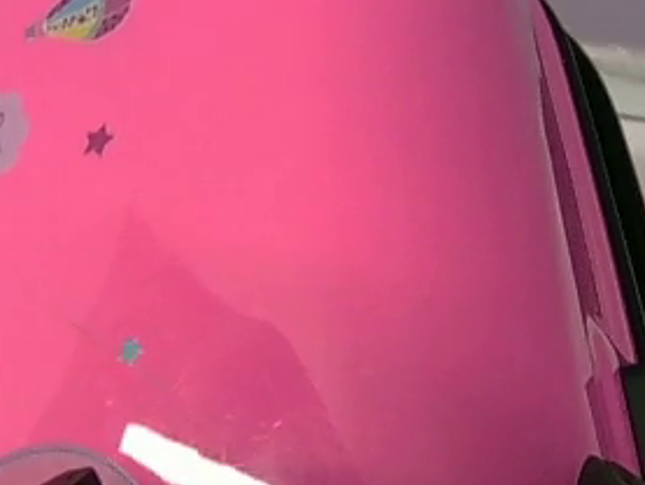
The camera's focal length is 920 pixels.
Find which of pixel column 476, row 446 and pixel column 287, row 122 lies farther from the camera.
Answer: Pixel column 287, row 122
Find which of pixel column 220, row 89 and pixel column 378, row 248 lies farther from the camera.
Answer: Pixel column 220, row 89
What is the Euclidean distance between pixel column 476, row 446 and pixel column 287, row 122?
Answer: 6.9 cm
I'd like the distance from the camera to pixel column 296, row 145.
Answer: 16.9 cm
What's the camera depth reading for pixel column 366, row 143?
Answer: 16.4 cm
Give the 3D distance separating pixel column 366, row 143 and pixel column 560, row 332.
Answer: 4.7 cm
